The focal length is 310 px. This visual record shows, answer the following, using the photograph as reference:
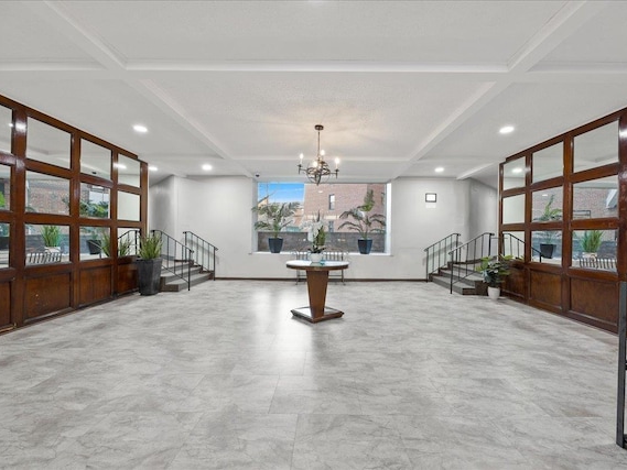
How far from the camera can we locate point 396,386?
2.55m

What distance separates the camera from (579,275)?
465 cm

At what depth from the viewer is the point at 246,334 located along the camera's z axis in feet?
13.1

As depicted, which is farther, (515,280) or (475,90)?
(515,280)

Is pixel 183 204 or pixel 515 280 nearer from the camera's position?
pixel 515 280

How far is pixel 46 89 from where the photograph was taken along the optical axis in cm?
389

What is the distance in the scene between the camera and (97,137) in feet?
18.7

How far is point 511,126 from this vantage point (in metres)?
4.76

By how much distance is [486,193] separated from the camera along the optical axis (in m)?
9.22

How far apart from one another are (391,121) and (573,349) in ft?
12.2

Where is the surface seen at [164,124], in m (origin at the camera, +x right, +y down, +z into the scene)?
(-2.36, -1.75, 4.96)

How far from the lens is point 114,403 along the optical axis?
2.32 meters

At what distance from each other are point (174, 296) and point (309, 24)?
572 cm

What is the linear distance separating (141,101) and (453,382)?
486cm

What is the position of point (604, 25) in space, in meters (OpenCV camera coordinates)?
(2.42, -1.74, 2.49)

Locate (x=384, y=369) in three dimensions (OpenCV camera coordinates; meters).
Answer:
(0.67, 1.28, 2.90)

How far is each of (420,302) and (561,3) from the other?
191 inches

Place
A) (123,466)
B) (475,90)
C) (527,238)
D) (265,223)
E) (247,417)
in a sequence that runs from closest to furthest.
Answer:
(123,466) → (247,417) → (475,90) → (527,238) → (265,223)

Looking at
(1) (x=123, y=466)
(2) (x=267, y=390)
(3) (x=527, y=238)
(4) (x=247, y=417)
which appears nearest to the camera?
(1) (x=123, y=466)

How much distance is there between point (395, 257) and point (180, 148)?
6157mm

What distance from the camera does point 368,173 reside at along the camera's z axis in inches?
326

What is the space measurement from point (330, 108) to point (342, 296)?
3.90 metres

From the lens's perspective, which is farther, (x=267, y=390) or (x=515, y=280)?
(x=515, y=280)
